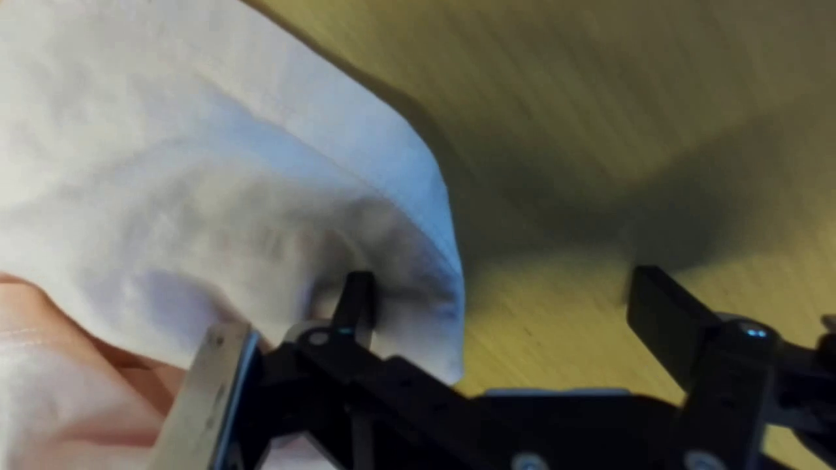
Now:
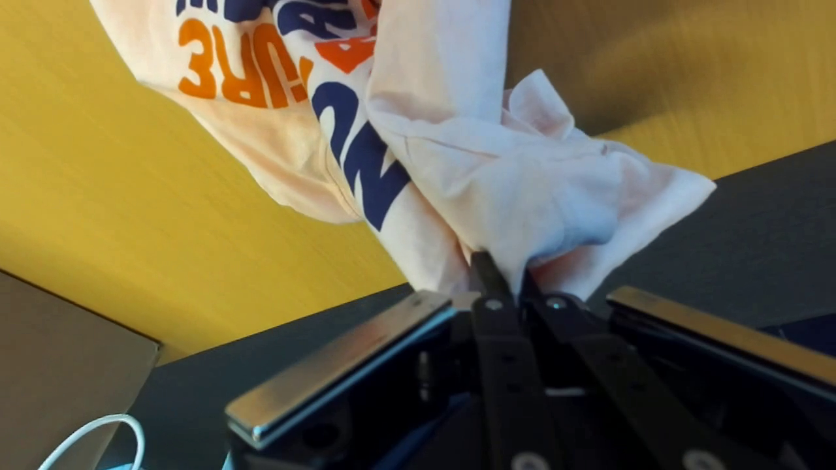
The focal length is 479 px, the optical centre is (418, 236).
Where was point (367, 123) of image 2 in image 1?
out of view
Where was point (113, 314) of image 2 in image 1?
out of view
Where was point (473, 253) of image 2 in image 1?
moved
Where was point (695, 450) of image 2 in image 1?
on the gripper
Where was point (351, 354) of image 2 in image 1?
on the gripper
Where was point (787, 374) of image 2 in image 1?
on the gripper
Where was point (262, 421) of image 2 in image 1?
on the gripper
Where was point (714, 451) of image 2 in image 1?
on the gripper
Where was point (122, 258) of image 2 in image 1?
out of view
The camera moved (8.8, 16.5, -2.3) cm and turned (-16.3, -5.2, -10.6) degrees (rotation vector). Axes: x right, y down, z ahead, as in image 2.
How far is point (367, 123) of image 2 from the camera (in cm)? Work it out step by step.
Same point in image 1: out of view, so can't triangulate
Depth by eye: about 19.1 cm
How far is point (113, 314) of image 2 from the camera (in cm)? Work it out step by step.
Same point in image 1: out of view, so can't triangulate
Depth by eye: about 48.6 cm
